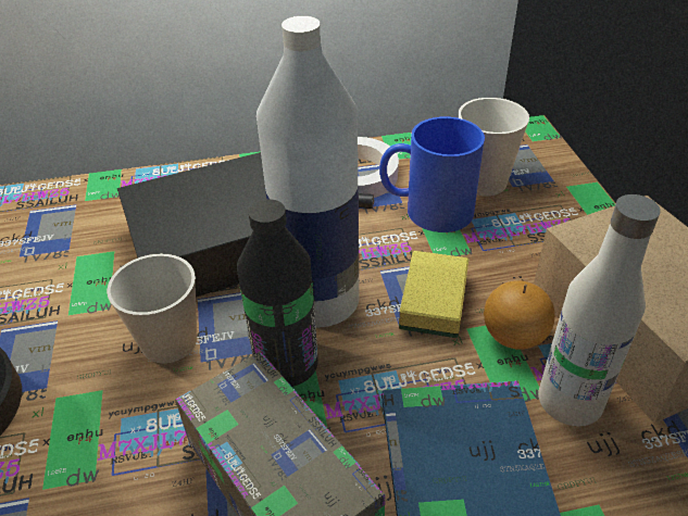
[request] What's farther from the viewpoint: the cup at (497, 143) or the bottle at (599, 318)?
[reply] the cup
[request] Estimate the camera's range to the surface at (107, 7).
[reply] around 0.949 m
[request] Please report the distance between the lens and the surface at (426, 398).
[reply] around 0.621 m
